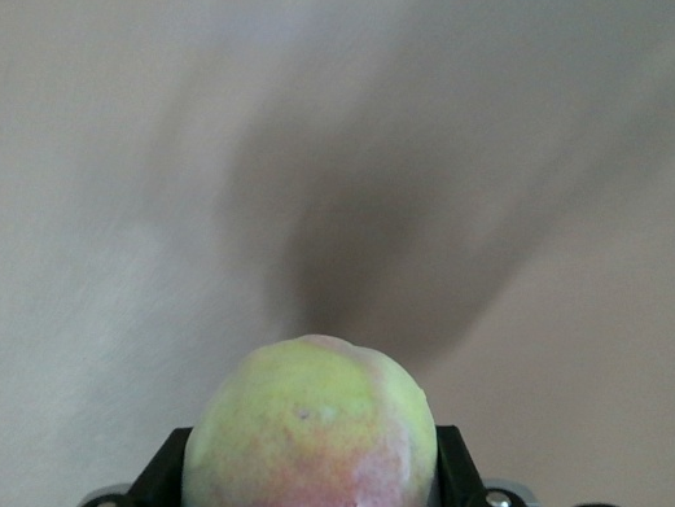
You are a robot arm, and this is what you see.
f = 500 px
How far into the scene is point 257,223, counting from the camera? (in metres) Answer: 0.181m.
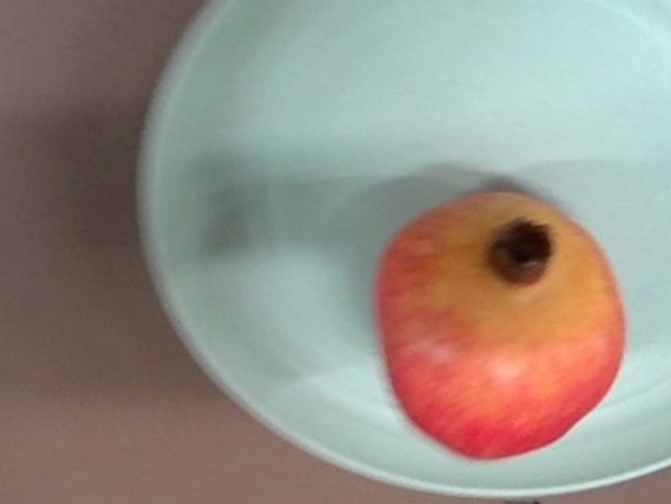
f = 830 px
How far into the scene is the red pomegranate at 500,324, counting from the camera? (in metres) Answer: 0.232m.
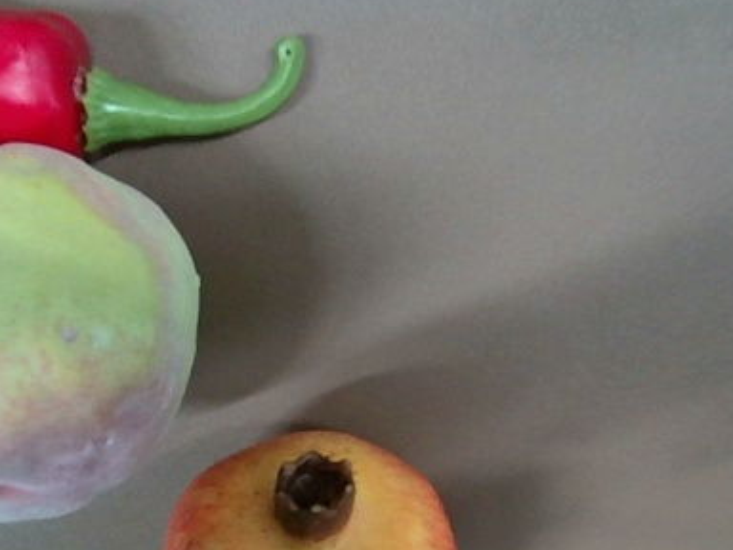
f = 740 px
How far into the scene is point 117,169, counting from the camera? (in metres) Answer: 0.186m.
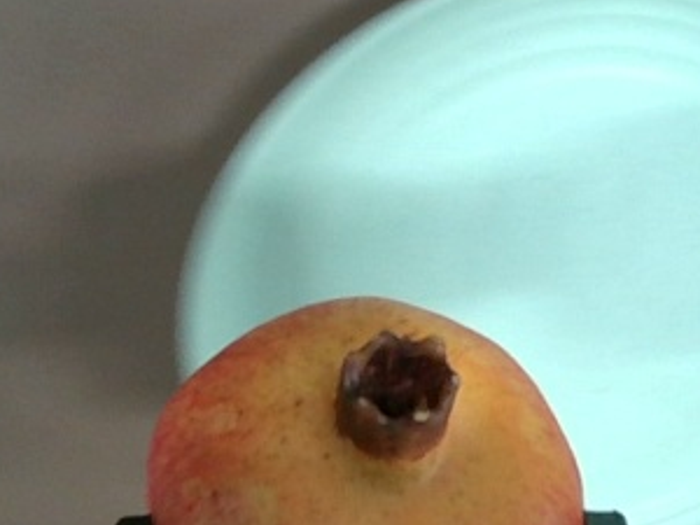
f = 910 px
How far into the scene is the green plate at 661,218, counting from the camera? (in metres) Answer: 0.246m.
